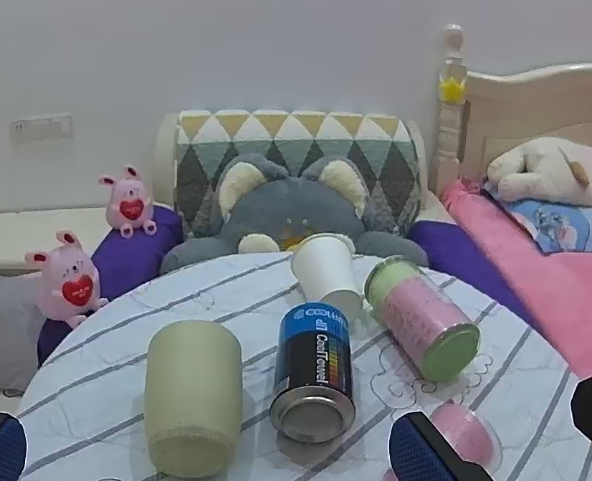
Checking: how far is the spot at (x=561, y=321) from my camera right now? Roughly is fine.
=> 75 centimeters.
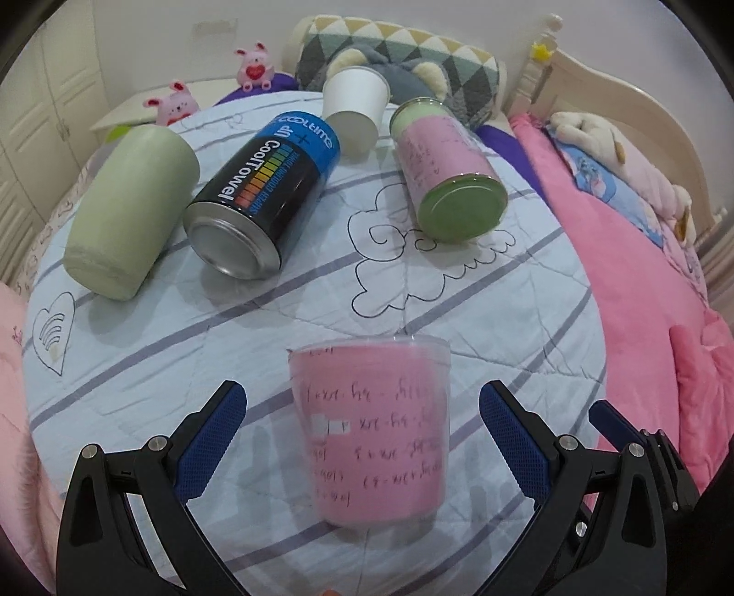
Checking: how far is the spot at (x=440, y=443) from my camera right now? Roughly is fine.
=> 9 centimeters.
